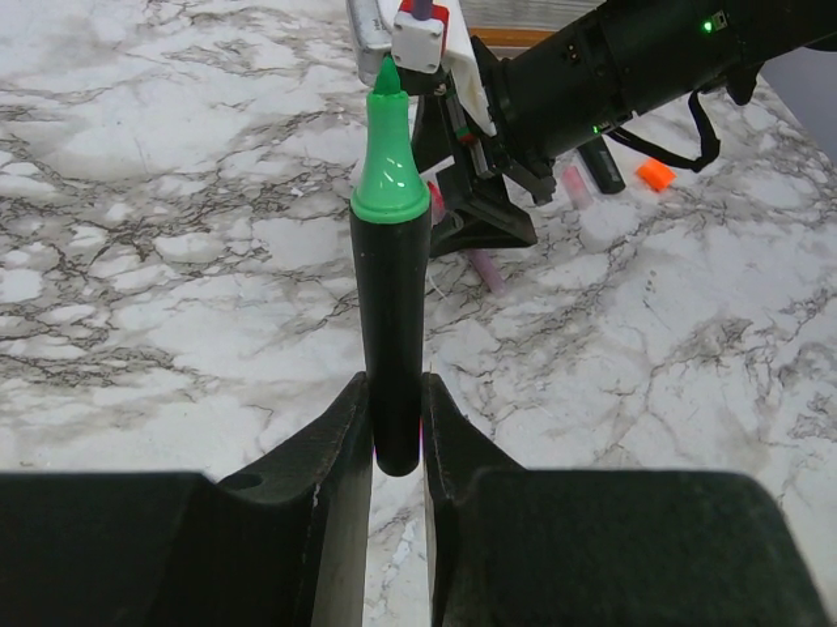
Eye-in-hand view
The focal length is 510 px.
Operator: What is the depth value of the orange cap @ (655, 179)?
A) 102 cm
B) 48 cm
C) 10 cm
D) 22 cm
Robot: B
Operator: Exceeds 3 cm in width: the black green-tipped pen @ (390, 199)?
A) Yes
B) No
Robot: B
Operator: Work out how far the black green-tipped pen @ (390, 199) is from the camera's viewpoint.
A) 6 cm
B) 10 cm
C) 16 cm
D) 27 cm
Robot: B
